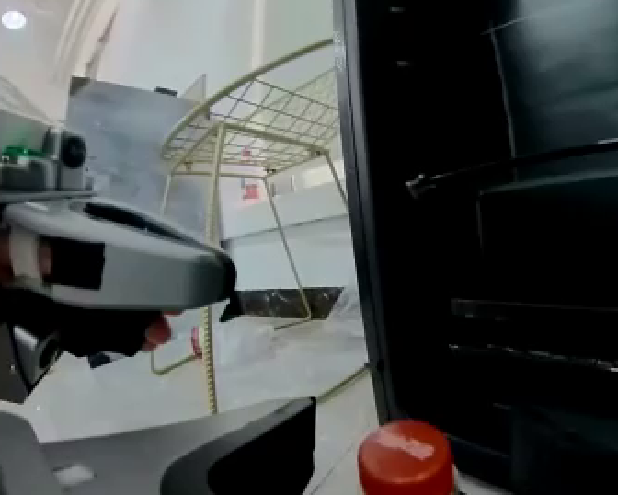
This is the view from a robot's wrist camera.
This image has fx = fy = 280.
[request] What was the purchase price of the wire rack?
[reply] The photo cannot show this.
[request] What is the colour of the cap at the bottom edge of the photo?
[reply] Red.
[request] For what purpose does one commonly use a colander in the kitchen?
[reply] A colander is commonly used to drain water from foods such as pasta or washed vegetables.
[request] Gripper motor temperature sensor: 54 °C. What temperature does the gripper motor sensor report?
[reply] The gripper motor sensor reports a temperature of 54 °C.
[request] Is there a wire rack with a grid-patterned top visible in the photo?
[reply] Yes, there is.
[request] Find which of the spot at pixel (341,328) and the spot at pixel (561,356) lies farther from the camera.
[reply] spot at pixel (341,328)
